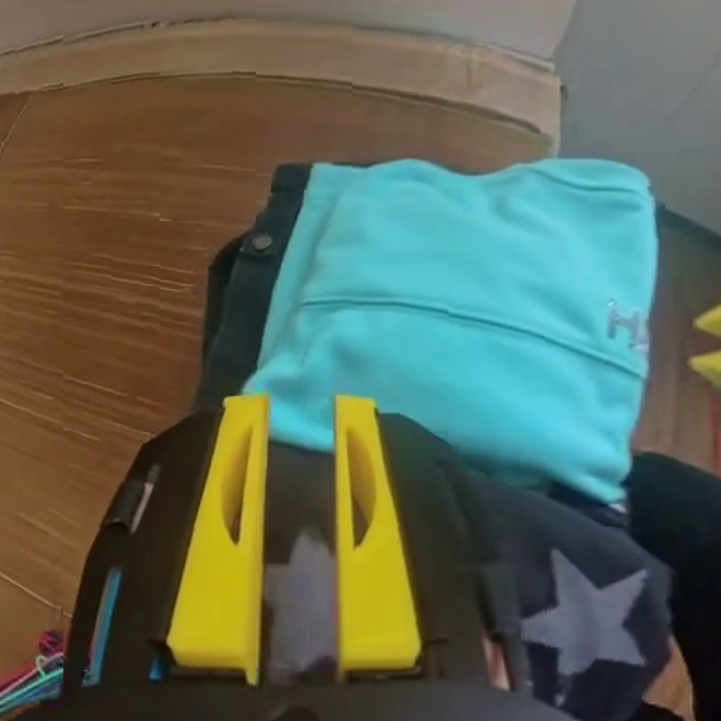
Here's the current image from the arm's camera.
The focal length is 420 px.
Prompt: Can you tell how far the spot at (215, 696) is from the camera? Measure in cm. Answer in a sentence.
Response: The estimated depth of the spot at (215, 696) from the camera is 4.4 cm.

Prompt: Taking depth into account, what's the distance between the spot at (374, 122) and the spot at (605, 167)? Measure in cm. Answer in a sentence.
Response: The spot at (605, 167) lies at a distance from the spot at (374, 122) of about 40.1 cm.

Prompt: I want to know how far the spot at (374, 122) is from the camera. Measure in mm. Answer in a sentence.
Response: The distance between the lens and the spot at (374, 122) is 595 mm.

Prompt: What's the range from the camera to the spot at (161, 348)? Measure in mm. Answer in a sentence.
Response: The estimated depth of the spot at (161, 348) from the camera is 538 mm.

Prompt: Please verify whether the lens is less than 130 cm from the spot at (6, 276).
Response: Yes

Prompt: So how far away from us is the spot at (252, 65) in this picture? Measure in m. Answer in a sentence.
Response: The distance between the lens and the spot at (252, 65) is 0.618 m.

